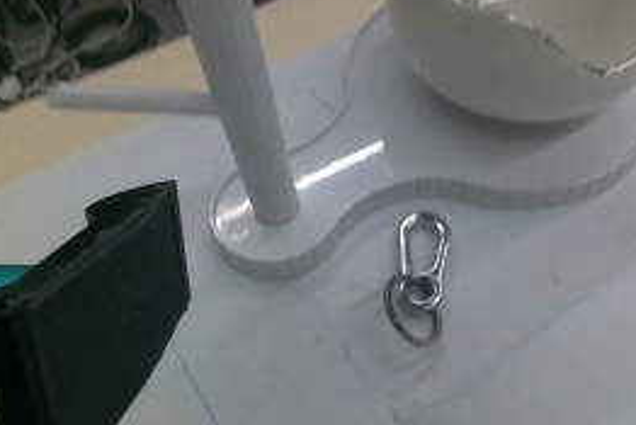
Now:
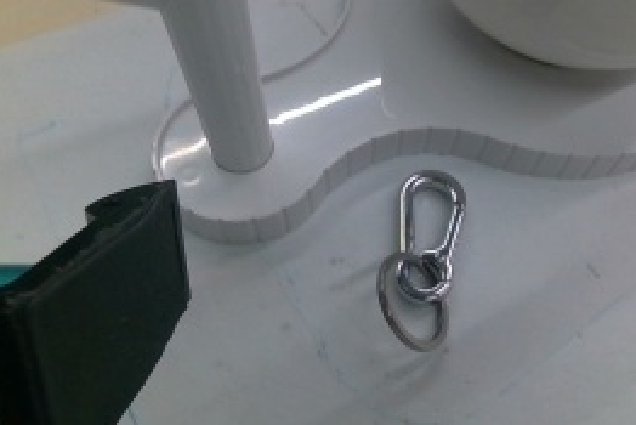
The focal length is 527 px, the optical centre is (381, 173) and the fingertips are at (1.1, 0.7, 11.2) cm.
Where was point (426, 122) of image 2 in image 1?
[414, 175]
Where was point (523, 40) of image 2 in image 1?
[484, 106]
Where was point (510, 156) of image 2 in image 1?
[483, 195]
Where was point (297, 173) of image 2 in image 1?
[319, 222]
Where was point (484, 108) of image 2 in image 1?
[459, 160]
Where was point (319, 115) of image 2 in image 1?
[333, 177]
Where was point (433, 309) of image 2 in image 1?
[430, 316]
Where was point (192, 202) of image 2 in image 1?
[242, 249]
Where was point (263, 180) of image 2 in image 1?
[293, 230]
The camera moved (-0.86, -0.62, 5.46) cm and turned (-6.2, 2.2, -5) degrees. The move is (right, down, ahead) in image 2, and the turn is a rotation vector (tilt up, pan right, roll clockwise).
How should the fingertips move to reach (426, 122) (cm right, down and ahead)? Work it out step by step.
Match in image 1: (414, 175)
Lens distortion: small
Without the rotation = (414, 175) rotated by (6.2, -2.2, 5) degrees = (396, 120)
Parallax in x = 396 - 426 = -30 px
Pixels from centre = 396 - 381 = 15 px
Depth = (focal length × move right - pixels from centre × move ahead) / parallax = (527 × (-0.86) - 15 × 5.46) / (-30) = (-453.22 - 81.9) / (-30) = -535.12 / (-30) = 17.8 cm
Right of the camera = (x - centre x) × depth / focal length = (426 - 381) × 17.8 / 527 = 1.5 cm
Down from the camera = (y - centre y) × depth / focal length = (122 - 173) × 17.8 / 527 = -1.7 cm
Offset = (right, down, depth) - fingertips = (1.5, -1.7, 17.8) - (1.1, 0.7, 11.2) = (0.4, -2.4, 6.6) cm
Would closing now pinch that exact spot? no
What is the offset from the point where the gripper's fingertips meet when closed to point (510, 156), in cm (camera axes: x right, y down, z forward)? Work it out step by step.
Match in image 1: (483, 195)
Lens distortion: small
Without the rotation = (483, 195) rotated by (6.2, -2.2, 5) degrees = (462, 146)
Parallax in x = 462 - 510 = -48 px
Pixels from centre = 462 - 381 = 81 px
Depth = (focal length × move right - pixels from centre × move ahead) / parallax = (527 × (-0.86) - 81 × 5.46) / (-48) = (-453.22 - 442.26) / (-48) = -895.48 / (-48) = 18.7 cm
Right of the camera = (x - centre x) × depth / focal length = (510 - 381) × 18.7 / 527 = 4.6 cm
Down from the camera = (y - centre y) × depth / focal length = (156 - 173) × 18.7 / 527 = -0.6 cm
Offset = (right, down, depth) - fingertips = (4.6, -0.6, 18.7) - (1.1, 0.7, 11.2) = (3.5, -1.3, 7.5) cm
Would closing now pinch that exact spot? no
